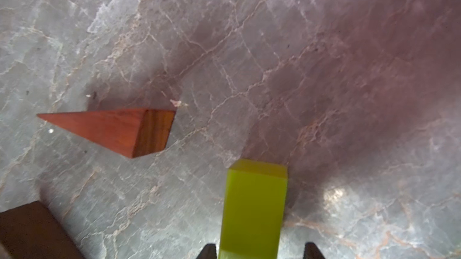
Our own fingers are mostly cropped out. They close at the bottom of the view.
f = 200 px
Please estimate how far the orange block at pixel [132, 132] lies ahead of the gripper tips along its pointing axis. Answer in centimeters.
About 3.2cm, forward only.

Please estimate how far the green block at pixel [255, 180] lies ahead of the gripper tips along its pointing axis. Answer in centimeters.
About 1.9cm, forward only.

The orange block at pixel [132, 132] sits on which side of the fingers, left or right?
Left!

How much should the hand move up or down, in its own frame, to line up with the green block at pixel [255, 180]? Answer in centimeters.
Go 2.7cm up.

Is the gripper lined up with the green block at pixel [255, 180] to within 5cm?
yes

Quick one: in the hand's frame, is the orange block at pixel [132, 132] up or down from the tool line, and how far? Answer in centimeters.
It's 4.5cm up in the gripper's frame.

